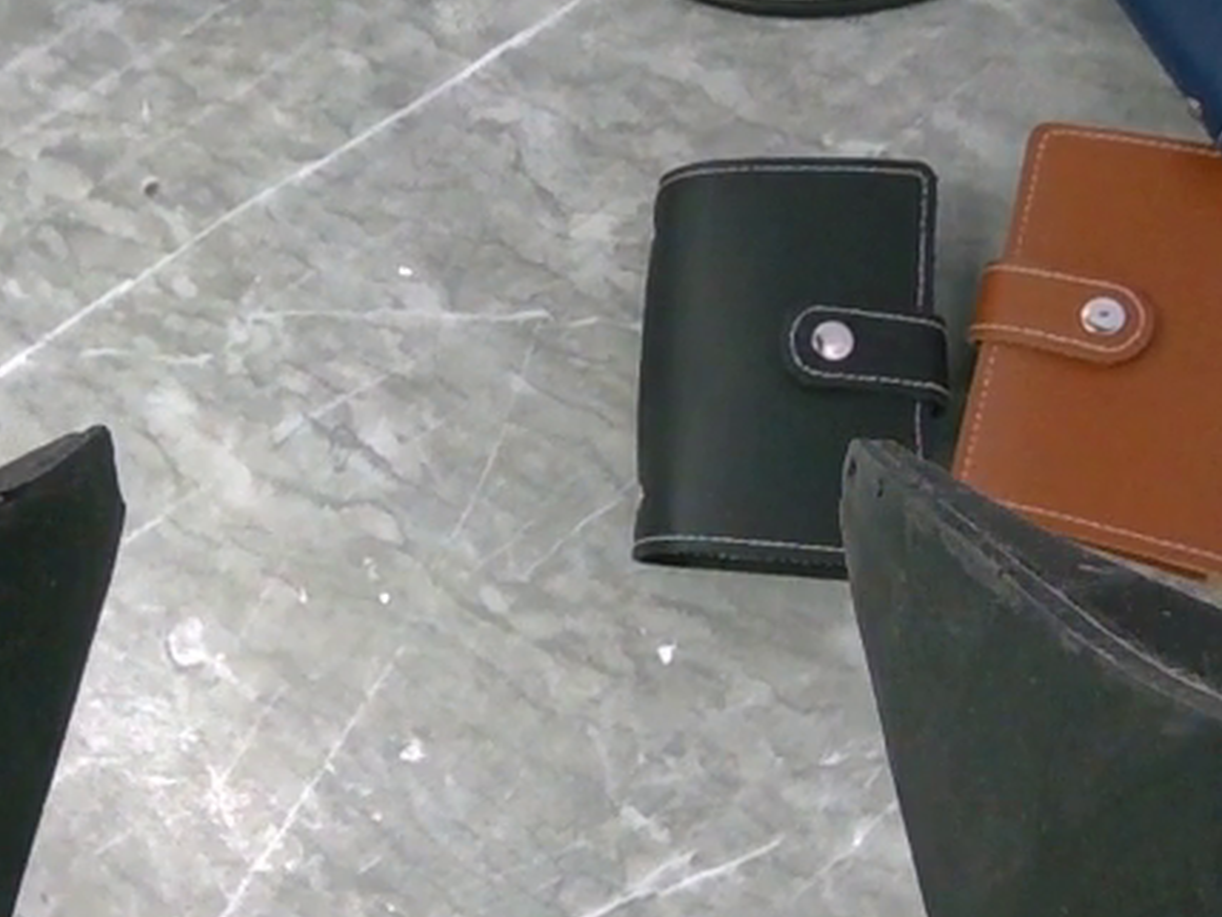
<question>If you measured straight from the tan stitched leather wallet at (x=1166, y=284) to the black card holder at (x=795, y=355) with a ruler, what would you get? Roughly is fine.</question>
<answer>9 cm.</answer>
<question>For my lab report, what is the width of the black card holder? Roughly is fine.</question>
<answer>8 cm.</answer>
